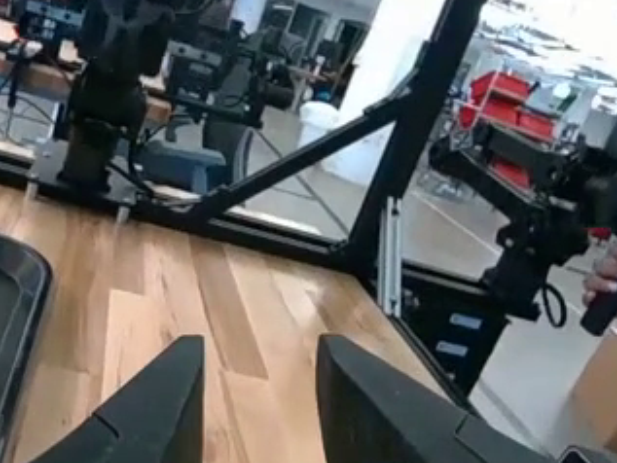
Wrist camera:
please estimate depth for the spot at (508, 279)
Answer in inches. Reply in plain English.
The distance from the camera to the spot at (508, 279) is 36.6 in.

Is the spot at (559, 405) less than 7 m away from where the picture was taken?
yes

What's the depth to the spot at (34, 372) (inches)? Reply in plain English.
In this image, the depth of the spot at (34, 372) is roughly 15.0 in.

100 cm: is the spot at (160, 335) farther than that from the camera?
no

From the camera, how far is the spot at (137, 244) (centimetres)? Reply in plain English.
From where the picture was taken, the spot at (137, 244) is about 66.7 cm away.

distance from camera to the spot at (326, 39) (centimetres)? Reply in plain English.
From where the picture was taken, the spot at (326, 39) is about 521.6 cm away.

